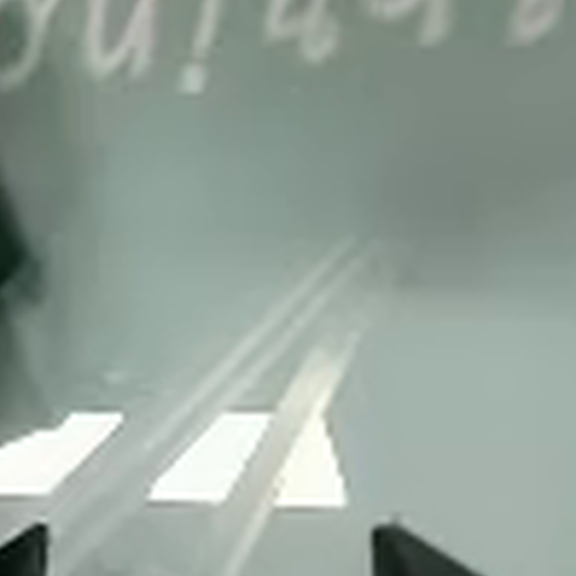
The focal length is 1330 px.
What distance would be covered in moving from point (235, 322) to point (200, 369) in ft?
0.04

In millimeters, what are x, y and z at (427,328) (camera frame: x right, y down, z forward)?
(20, 6, 197)

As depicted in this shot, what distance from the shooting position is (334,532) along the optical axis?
0.739 feet

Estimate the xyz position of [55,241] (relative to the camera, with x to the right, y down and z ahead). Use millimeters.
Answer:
(-39, -8, 219)

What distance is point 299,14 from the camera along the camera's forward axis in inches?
7.10

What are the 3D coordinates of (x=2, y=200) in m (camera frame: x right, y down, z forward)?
(-0.047, -0.015, 0.219)

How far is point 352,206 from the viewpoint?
0.629 ft

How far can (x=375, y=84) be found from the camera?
18.1 cm

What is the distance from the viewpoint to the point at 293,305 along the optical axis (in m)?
0.20

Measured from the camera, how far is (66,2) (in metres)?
0.20

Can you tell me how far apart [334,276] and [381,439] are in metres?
0.03

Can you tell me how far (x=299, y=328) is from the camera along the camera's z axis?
207 millimetres

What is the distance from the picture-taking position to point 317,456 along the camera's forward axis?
0.22 m

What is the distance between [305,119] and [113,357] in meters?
0.06

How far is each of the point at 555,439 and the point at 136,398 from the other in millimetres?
72

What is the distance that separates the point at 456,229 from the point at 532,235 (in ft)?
0.04

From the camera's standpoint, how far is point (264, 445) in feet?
0.73

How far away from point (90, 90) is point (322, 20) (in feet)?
0.14
